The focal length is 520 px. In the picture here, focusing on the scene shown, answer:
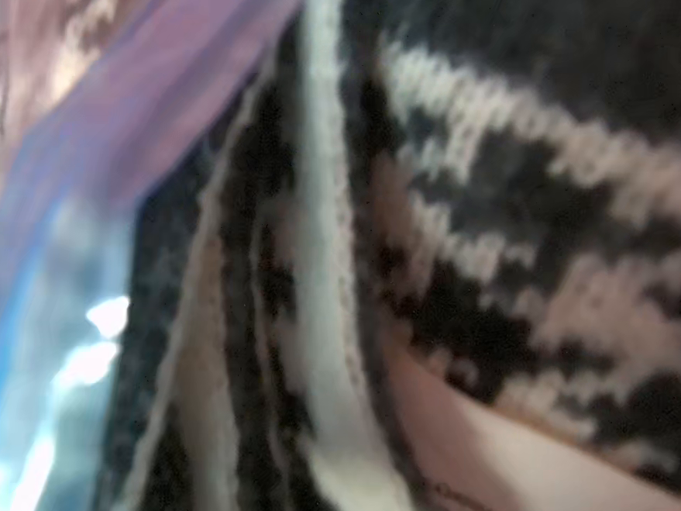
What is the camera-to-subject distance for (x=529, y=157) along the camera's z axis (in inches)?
2.79

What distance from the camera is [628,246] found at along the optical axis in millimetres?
68

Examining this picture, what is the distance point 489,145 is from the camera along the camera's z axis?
7.2 cm

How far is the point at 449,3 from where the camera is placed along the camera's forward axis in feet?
0.230

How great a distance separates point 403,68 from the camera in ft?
0.243

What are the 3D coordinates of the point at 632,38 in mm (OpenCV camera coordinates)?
(32, -22, 65)

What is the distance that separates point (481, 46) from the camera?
2.75 inches

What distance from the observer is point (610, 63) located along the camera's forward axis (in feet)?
0.216

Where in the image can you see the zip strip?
(103, 91)

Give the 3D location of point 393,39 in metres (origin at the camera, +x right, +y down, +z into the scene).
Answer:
(0.006, -0.027, 0.073)

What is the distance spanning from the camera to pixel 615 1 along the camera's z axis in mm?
65

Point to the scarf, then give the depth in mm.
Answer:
(587, 229), 71 mm
